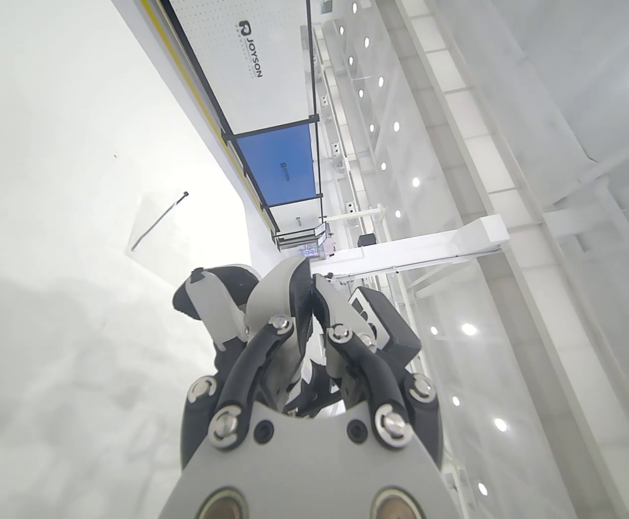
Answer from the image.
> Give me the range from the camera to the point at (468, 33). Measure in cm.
354.1
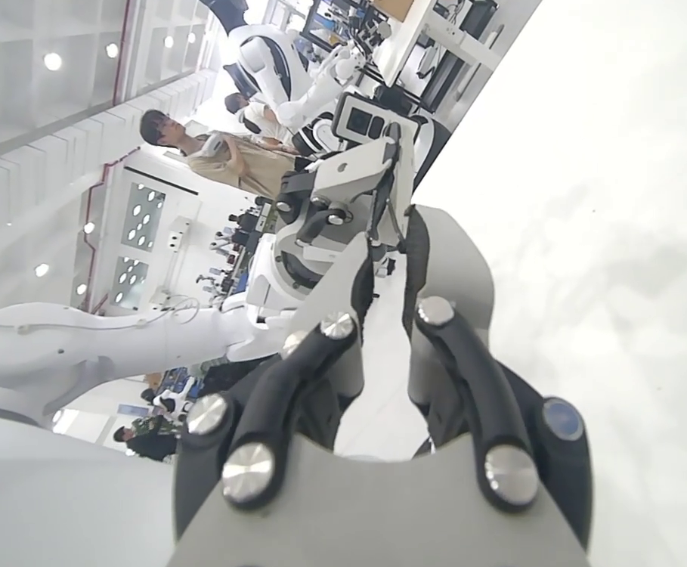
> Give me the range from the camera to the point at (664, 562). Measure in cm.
16.6
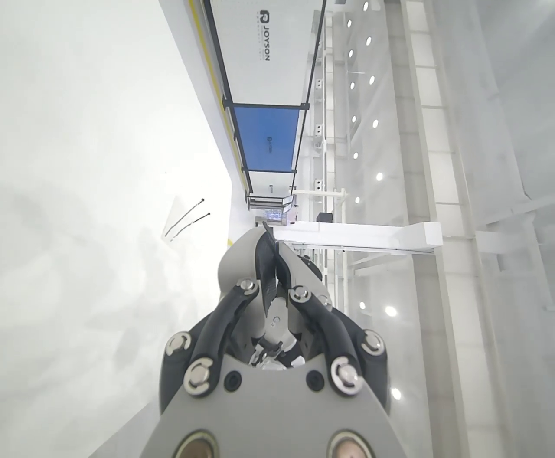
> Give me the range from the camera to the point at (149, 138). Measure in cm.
27.1
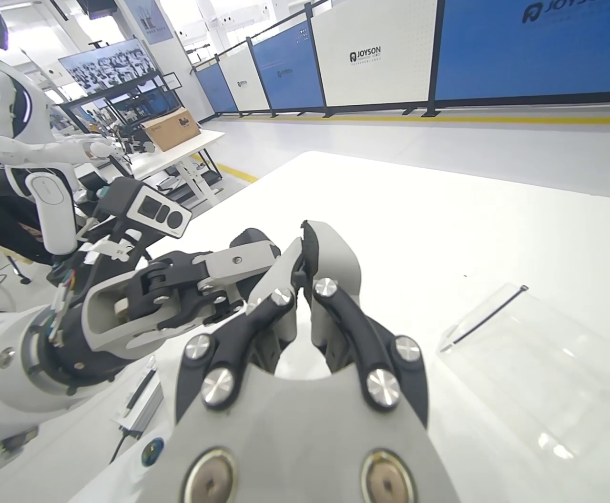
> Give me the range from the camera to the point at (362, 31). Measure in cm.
195.5
